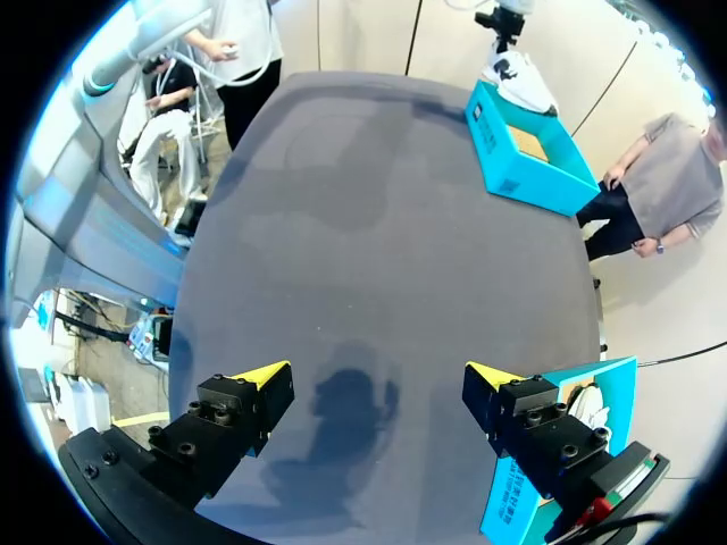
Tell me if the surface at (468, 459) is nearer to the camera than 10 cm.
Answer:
no
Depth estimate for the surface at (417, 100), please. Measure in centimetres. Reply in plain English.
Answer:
The surface at (417, 100) sits about 60.1 cm away.
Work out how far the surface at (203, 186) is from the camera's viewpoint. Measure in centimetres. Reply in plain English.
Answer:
That's 129.9 cm.
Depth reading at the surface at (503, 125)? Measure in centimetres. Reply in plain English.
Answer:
I'd say 39.1 cm.
